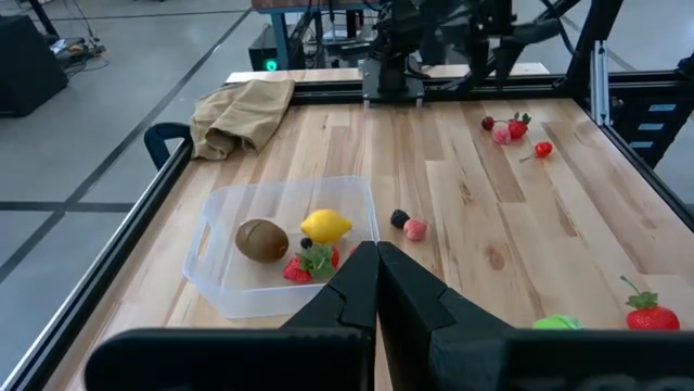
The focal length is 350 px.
Which do the jaws come closer to, the brown kiwi or the strawberry near x=652, y=316? Answer: The brown kiwi.
Should the jaws be shifted right to match up with the yellow lemon? Return a boolean. Answer: False
How far must I translate sideways so my jaws align with the small dark ball near x=398, y=217? No need to be exact. Answer: Right by 5 cm.
how far forward along the gripper's axis is the small dark ball near x=398, y=217 relative to the finger tips
No need to be exact. Answer: 33 cm.
